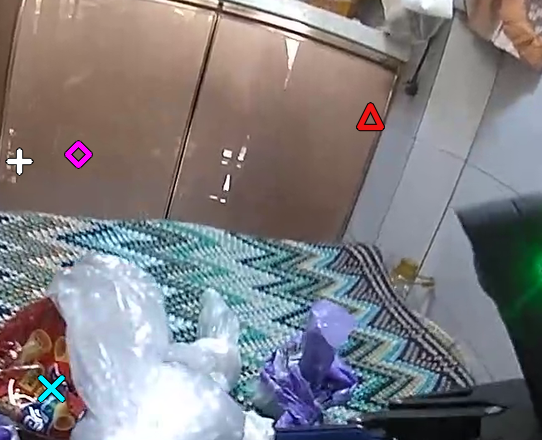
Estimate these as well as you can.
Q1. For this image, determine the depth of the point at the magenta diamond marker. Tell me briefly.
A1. Somewhere near 117.4 cm.

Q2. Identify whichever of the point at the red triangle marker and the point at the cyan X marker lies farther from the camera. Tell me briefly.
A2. The point at the red triangle marker is the farther one.

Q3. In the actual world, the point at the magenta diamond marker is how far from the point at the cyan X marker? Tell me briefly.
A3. 107.7 cm or so.

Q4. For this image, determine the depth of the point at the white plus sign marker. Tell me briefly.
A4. Somewhere near 115.5 cm.

